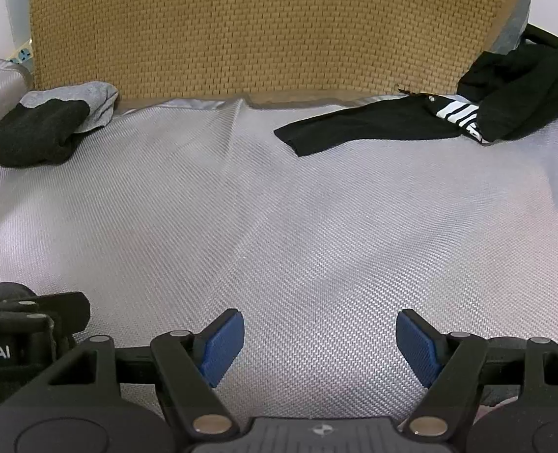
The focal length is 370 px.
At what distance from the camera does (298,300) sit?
360mm

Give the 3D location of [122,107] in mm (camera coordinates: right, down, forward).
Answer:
(-346, -254, 706)

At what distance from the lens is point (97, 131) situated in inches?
25.26

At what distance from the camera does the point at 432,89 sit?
2.070ft

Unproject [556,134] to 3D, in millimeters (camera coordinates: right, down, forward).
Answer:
(478, -167, 482)

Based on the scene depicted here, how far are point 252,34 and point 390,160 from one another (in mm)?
367

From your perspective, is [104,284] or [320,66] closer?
[104,284]

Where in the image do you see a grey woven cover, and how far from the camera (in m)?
[319,238], 0.418 m

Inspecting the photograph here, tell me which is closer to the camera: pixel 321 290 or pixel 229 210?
pixel 321 290

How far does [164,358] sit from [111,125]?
695mm

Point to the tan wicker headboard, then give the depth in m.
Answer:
(269,7), 0.594 m

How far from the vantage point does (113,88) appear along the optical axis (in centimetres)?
67.5

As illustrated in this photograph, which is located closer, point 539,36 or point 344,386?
point 344,386

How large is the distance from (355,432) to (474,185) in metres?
0.497

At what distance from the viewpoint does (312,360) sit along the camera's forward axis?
0.314m

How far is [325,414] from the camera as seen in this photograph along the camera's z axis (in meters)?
0.280

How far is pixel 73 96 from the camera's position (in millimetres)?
600

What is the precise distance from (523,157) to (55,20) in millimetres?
985

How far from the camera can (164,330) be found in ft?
1.118
